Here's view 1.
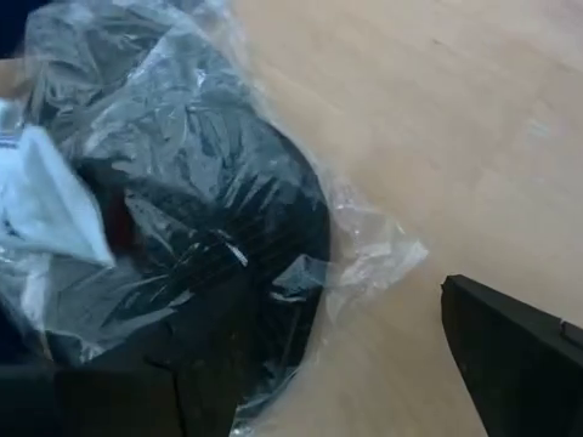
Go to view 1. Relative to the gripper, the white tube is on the left.
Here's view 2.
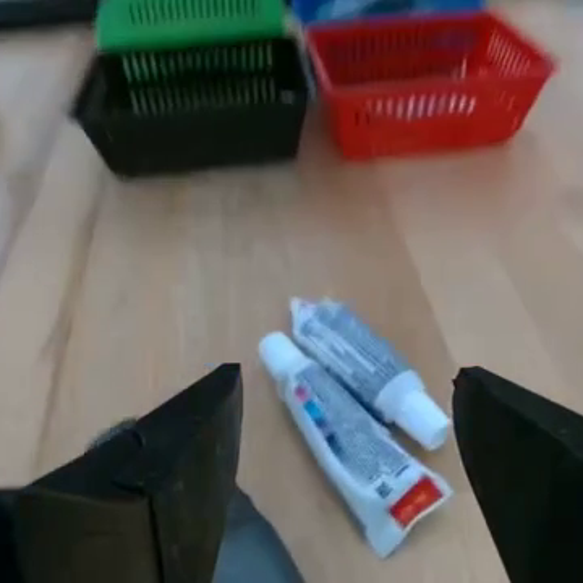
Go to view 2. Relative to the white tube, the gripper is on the left.
